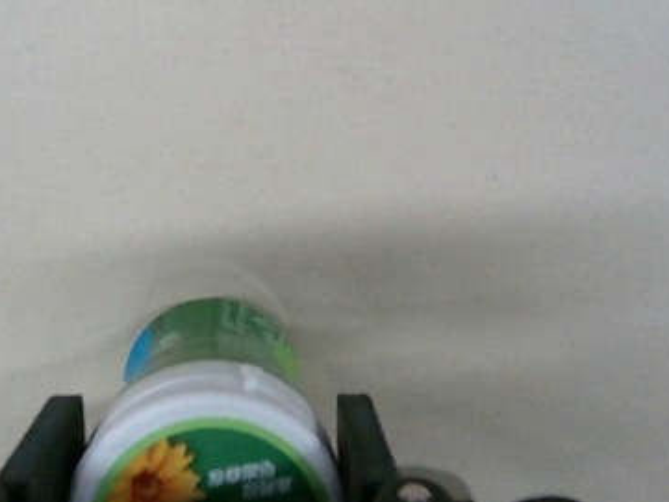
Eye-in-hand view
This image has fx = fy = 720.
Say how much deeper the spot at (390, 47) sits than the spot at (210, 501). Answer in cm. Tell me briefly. 7.9 cm more distance.
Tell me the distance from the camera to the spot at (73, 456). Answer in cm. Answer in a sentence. I'd say 13.7 cm.
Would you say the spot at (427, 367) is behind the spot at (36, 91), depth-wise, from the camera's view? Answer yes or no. Yes.
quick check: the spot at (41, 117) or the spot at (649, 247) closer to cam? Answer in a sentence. I'd say the spot at (41, 117).
